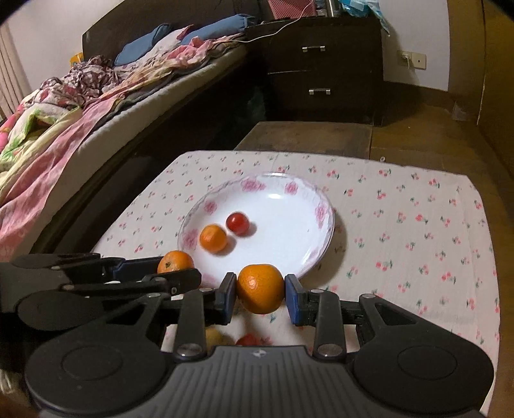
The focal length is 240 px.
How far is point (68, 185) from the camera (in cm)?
32.3
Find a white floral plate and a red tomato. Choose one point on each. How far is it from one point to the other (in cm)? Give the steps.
White floral plate: pixel (289, 215), depth ≈ 30.5 cm
Red tomato: pixel (238, 222), depth ≈ 29.0 cm
Difference in the image plane ≈ 6.5 cm
Depth difference = 30.5 − 29.0 = 1.5 cm
Total distance = √(difference in the image plane² + depth difference²) = √(6.5² + 1.5²) = 6.7 cm
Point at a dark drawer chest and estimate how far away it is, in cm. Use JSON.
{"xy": [322, 66], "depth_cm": 80.6}
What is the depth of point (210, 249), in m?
0.281
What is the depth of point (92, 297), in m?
0.096
